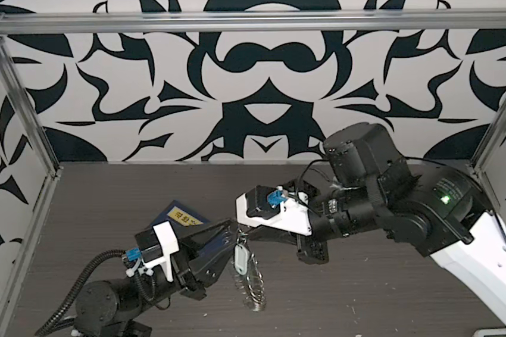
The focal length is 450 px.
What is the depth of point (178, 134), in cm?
119.4
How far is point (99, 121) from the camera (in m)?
1.17
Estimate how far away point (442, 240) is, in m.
0.44
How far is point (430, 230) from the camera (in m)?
0.43
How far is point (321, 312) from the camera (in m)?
0.96
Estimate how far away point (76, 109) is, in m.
1.14
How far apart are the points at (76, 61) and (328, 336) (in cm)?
82.7
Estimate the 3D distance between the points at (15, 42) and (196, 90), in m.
0.41
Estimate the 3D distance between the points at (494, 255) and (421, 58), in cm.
74.3
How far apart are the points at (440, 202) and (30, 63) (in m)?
0.95
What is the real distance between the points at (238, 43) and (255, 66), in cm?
7.3
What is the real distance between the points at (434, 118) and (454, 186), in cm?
80.7
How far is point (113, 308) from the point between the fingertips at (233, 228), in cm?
19.0
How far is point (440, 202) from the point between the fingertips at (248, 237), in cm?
26.3
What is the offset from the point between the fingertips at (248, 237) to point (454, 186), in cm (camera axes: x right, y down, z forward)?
20.4, -6.1, -17.0
